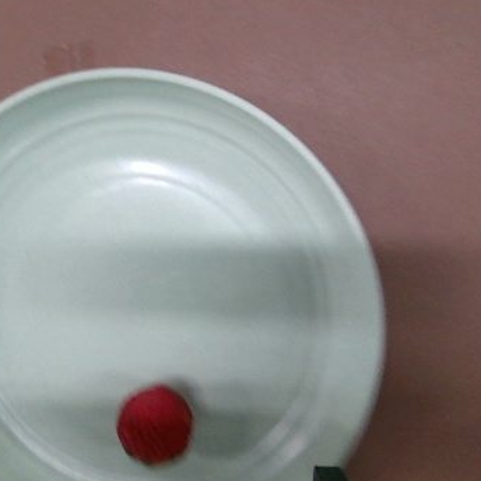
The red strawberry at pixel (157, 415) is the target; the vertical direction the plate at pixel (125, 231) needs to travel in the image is down.
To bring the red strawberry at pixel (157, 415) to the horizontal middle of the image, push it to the right.
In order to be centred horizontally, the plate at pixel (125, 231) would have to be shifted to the right.
